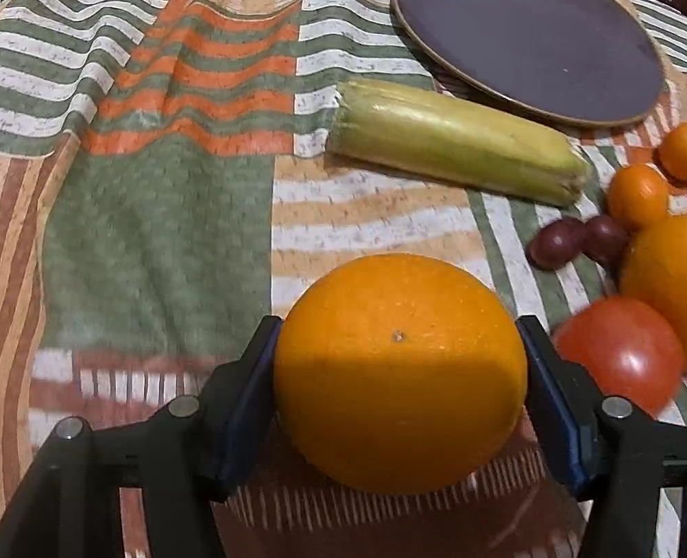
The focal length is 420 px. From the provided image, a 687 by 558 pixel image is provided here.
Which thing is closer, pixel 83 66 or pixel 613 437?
pixel 613 437

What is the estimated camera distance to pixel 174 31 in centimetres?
20.2

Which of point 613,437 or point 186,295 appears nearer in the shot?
point 613,437

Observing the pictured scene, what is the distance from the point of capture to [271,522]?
0.105m

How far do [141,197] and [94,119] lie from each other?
0.223ft

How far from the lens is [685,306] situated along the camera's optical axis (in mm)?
109

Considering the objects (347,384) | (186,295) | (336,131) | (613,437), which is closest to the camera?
(613,437)

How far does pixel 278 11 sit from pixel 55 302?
8.07 inches

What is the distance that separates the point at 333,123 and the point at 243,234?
0.186 feet

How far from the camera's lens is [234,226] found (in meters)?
0.163

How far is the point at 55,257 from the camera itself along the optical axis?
13.4cm

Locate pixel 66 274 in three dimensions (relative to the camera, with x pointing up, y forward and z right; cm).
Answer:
(-0.3, 13.3, -10.4)

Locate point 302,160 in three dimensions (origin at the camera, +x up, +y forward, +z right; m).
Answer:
(0.052, 0.181, -0.019)

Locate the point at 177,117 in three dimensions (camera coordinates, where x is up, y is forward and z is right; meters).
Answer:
(0.073, 0.179, -0.081)

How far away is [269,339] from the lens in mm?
105

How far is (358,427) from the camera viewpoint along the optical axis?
84 mm

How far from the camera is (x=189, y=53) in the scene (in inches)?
7.85

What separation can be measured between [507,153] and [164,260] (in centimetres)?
13.6

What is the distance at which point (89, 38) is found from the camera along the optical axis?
0.192 metres

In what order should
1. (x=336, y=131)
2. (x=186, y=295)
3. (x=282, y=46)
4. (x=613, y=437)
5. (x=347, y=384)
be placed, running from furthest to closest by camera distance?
(x=282, y=46)
(x=336, y=131)
(x=186, y=295)
(x=347, y=384)
(x=613, y=437)

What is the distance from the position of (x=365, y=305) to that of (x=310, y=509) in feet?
0.215

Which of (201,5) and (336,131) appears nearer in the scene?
(336,131)

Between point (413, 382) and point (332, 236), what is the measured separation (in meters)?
0.091
